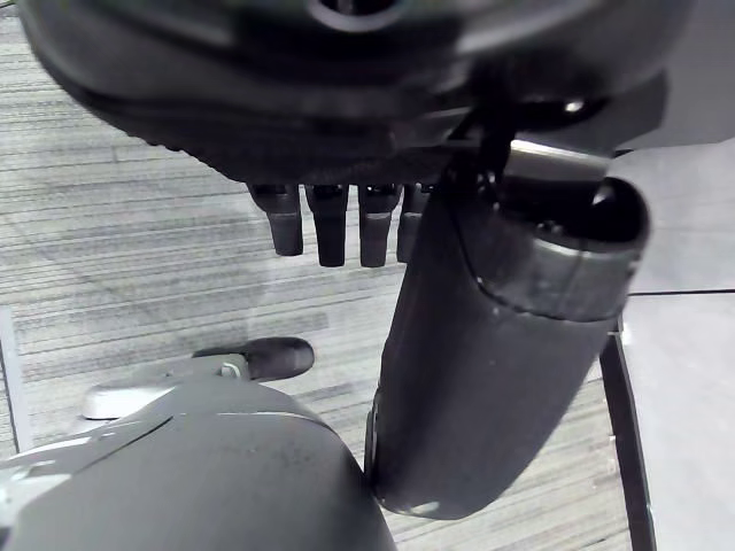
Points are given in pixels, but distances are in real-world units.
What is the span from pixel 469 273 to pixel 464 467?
0.128 ft

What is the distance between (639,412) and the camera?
0.66 meters

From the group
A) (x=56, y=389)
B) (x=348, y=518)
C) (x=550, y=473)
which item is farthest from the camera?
(x=550, y=473)

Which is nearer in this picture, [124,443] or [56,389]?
[124,443]

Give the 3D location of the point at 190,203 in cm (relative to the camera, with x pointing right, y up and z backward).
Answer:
(-29.3, 13.0, -52.4)

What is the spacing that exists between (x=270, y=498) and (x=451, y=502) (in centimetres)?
4.1

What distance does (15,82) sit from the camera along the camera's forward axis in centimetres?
48.1

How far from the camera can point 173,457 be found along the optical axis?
0.09 meters

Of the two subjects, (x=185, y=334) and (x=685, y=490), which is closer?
(x=185, y=334)

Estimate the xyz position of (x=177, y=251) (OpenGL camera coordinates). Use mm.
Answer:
(-308, 57, -517)

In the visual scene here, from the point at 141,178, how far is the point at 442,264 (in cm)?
60.8

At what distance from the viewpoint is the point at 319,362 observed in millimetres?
554

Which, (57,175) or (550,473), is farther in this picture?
(550,473)

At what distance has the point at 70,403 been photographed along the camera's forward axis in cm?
48.1

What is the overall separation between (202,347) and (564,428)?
0.63 meters

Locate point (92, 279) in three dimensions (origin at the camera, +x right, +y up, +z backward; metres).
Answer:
(-0.414, 0.015, -0.491)

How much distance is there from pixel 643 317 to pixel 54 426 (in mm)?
974

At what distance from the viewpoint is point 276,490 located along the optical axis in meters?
0.08

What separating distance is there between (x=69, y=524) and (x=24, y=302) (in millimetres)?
590

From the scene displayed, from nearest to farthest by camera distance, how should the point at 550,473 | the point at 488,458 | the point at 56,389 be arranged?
the point at 488,458 < the point at 56,389 < the point at 550,473

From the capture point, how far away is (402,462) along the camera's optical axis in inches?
2.75

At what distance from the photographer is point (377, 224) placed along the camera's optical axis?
158mm

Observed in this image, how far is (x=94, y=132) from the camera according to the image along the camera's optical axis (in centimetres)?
50.1
